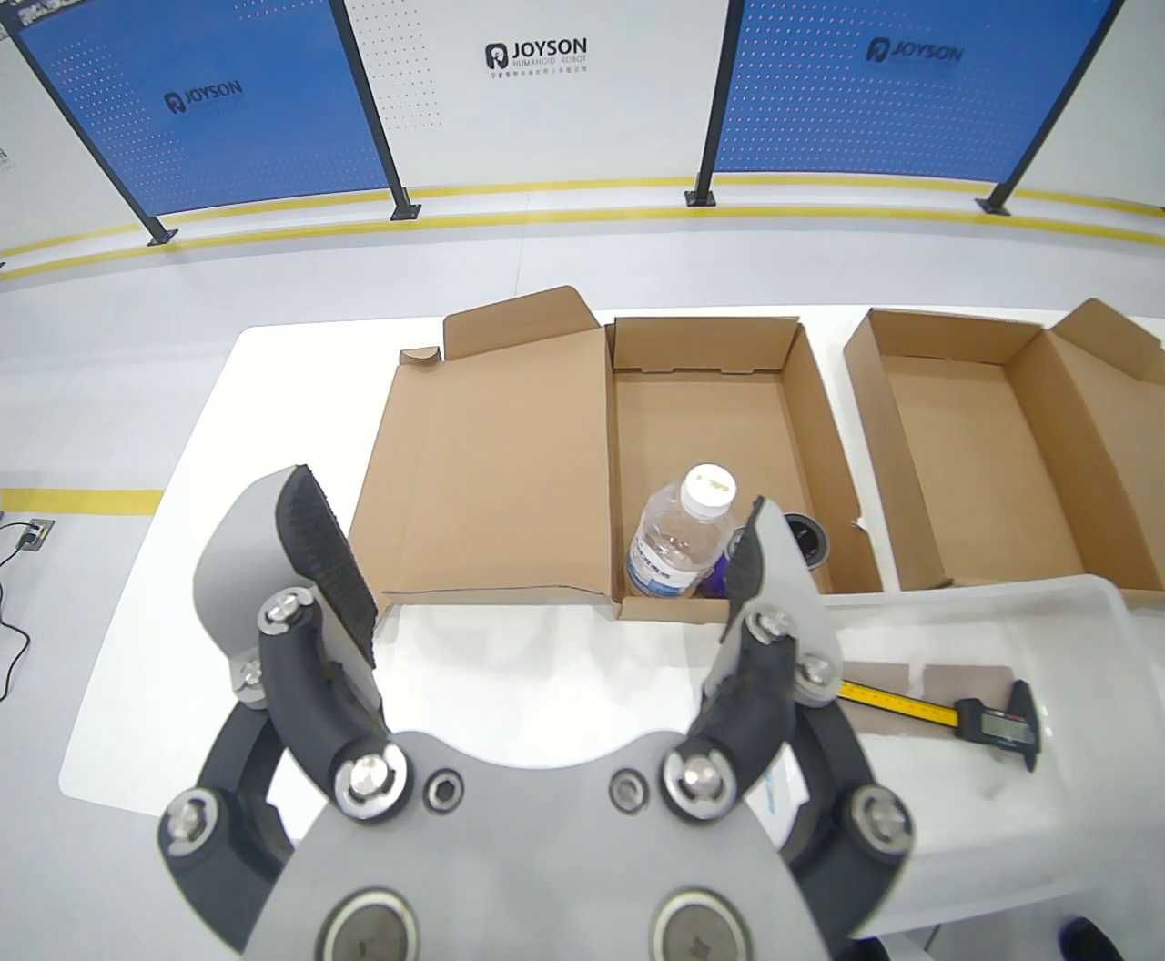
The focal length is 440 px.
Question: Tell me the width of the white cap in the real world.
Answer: 3.0 centimetres

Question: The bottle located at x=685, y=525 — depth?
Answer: 28.6 centimetres

